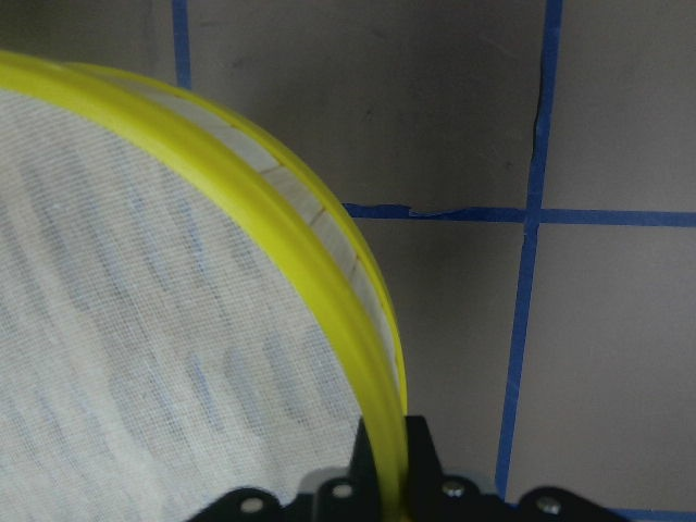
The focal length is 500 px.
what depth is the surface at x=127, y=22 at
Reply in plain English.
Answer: Relative to the camera, the surface at x=127, y=22 sits at a depth of 32.7 centimeters.
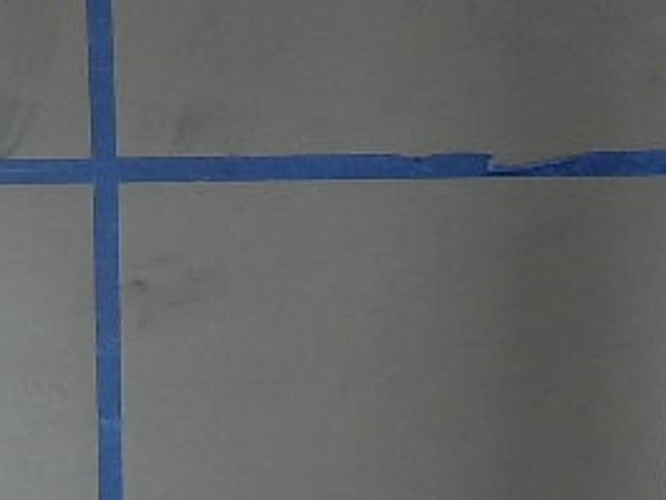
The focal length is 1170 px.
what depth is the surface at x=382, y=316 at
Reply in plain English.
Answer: Relative to the camera, the surface at x=382, y=316 sits at a depth of 47.5 centimeters.
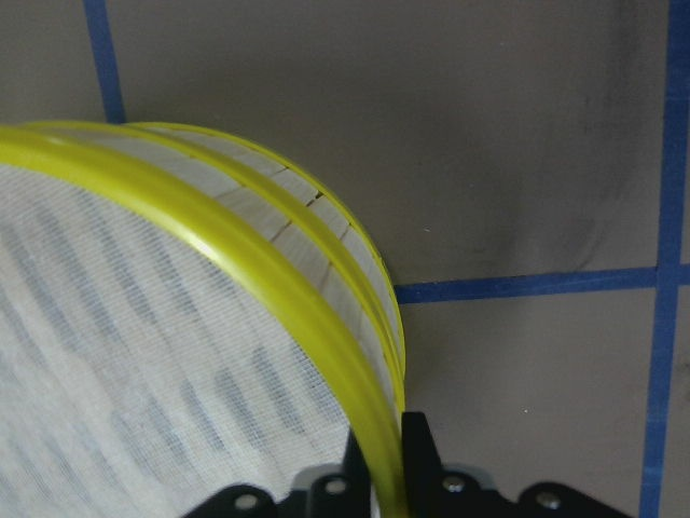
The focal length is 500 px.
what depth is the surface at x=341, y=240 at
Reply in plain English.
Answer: Relative to the camera, the surface at x=341, y=240 sits at a depth of 17.2 centimeters.
